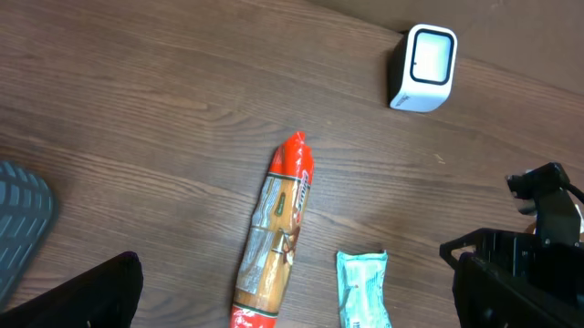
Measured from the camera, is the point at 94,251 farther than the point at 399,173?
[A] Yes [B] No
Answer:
[B]
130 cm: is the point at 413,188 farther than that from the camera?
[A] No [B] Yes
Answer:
[A]
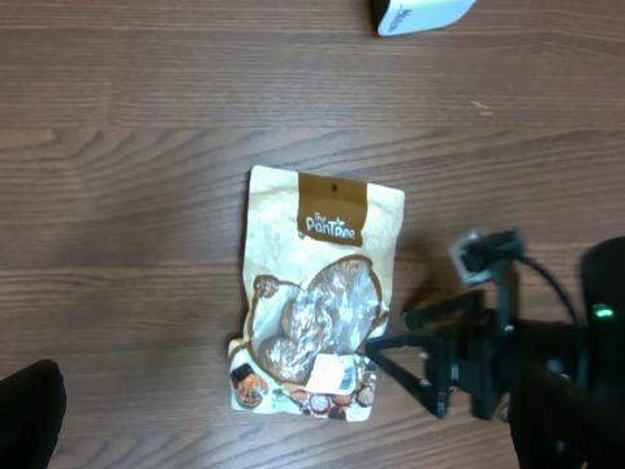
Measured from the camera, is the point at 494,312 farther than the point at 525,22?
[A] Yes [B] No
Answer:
[B]
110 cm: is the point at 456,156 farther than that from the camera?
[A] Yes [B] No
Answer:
[B]
